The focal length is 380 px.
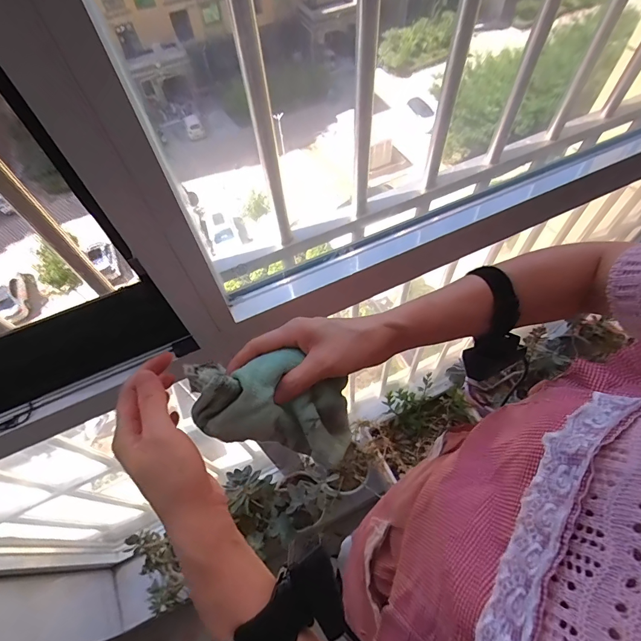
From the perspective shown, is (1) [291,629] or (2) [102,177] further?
(1) [291,629]

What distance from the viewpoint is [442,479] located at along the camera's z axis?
1.108ft

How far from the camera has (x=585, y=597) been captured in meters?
0.193

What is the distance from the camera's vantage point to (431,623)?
10.40 inches

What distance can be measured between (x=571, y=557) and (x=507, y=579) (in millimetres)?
37

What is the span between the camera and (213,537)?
0.279 meters

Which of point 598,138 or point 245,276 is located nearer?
point 245,276

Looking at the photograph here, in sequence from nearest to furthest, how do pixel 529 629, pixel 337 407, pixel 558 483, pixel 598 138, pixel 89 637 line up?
pixel 529 629 → pixel 558 483 → pixel 337 407 → pixel 598 138 → pixel 89 637

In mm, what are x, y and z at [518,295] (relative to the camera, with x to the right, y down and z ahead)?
(195, -25, 374)

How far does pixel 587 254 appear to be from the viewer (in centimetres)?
37.1

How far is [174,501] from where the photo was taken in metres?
0.274

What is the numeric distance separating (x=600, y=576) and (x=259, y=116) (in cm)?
43.6

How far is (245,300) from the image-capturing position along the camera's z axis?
0.465 m

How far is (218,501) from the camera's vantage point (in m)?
0.300

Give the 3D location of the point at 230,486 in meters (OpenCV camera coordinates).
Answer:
(-0.229, 0.421, 0.963)

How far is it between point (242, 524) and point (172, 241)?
939 millimetres

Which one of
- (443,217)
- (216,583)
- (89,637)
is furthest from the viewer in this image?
(89,637)

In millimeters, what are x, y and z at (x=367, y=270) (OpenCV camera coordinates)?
(61, -65, 492)

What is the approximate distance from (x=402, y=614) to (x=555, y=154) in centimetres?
69.1

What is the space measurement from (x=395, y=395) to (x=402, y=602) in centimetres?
79.6

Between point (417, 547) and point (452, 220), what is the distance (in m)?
0.387

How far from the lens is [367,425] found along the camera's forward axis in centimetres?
109.7

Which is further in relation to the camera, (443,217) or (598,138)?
(598,138)
